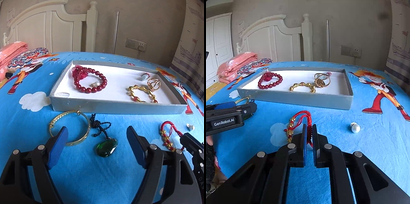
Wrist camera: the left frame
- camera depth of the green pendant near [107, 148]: 11.4 cm
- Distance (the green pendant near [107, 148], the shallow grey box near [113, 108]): 6.5 cm
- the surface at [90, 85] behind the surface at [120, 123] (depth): 6.8 cm
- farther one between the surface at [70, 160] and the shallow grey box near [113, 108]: The shallow grey box near [113, 108]
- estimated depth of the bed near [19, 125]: 12.0 cm
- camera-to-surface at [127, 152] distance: 11.9 cm
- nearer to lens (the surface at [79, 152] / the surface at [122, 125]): The surface at [79, 152]
